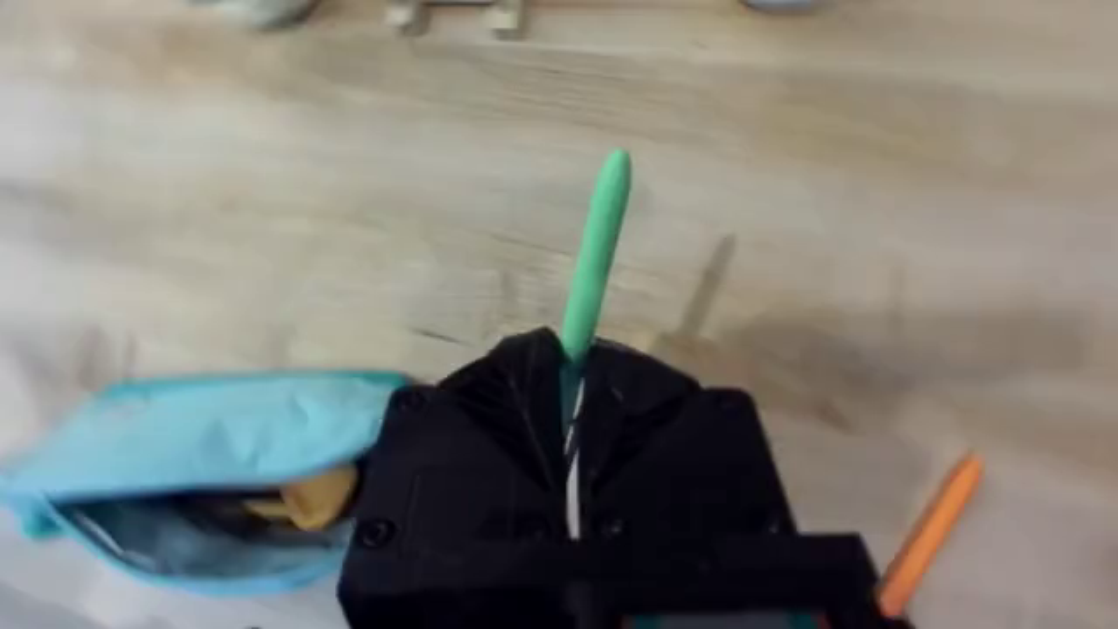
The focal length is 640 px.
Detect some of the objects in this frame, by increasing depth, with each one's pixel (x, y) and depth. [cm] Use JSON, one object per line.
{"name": "orange marker", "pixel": [905, 572], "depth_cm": 30.4}
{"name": "light blue pencil case", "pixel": [102, 479], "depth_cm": 31.5}
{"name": "yellow object", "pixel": [311, 504], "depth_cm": 33.9}

